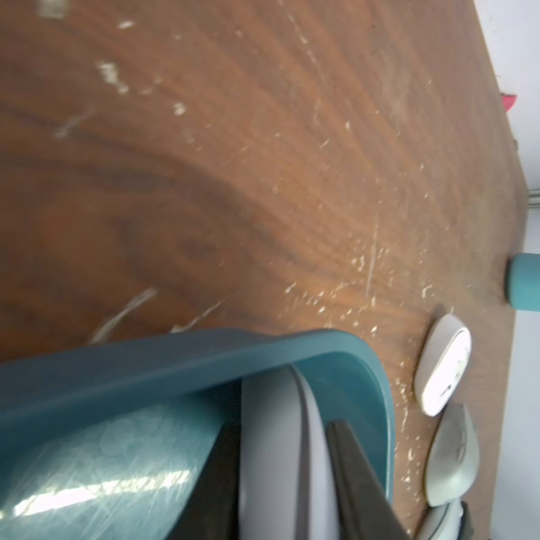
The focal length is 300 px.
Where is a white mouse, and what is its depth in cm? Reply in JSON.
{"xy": [455, 454], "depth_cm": 31.5}
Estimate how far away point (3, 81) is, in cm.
8.4
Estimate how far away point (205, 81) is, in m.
0.125
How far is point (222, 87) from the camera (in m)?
0.130
